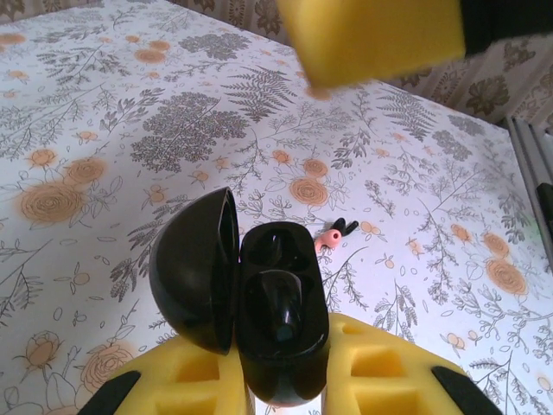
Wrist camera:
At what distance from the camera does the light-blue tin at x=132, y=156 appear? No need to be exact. no light-blue tin in view
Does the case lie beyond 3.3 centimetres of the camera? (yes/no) yes
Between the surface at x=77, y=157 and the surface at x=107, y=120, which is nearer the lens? the surface at x=77, y=157
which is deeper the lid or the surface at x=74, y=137 the surface at x=74, y=137
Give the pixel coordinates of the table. x=130, y=130
